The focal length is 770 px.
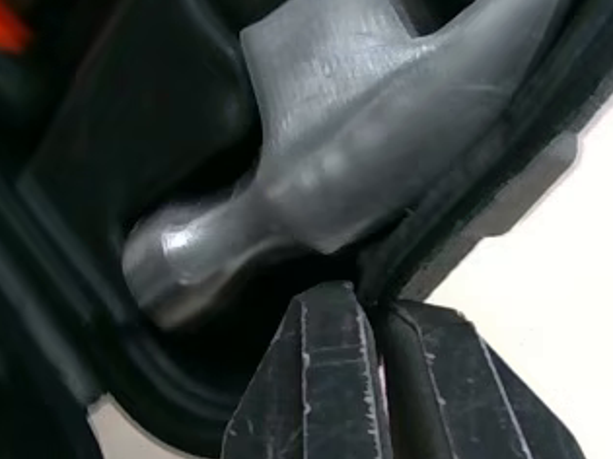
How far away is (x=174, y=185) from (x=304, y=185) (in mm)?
35

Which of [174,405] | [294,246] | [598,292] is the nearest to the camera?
[294,246]

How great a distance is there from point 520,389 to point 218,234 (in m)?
0.067

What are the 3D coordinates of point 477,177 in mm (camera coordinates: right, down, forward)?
(22, -7, 100)

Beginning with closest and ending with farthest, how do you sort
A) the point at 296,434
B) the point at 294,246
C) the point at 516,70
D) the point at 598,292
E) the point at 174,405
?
the point at 296,434 → the point at 516,70 → the point at 294,246 → the point at 174,405 → the point at 598,292

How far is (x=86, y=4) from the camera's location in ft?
0.506

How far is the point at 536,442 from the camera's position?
7.0 centimetres

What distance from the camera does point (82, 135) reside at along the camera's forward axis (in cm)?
15.2

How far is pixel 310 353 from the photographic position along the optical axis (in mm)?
80

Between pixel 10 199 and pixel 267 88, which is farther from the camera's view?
pixel 10 199

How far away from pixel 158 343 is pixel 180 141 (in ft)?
0.128

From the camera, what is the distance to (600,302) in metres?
0.304

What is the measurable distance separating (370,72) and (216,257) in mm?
43

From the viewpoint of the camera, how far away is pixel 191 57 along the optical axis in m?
0.134

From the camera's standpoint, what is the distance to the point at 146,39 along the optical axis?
14.1 cm

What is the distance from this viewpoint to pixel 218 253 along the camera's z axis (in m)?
0.132

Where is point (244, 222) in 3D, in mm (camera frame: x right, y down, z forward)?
(-10, -1, 127)

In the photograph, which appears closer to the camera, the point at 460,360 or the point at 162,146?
the point at 460,360

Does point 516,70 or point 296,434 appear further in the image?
point 516,70

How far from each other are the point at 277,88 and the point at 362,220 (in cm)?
2.6

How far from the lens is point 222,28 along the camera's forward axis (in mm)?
131

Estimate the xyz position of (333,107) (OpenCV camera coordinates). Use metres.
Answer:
(0.004, -0.017, 0.112)
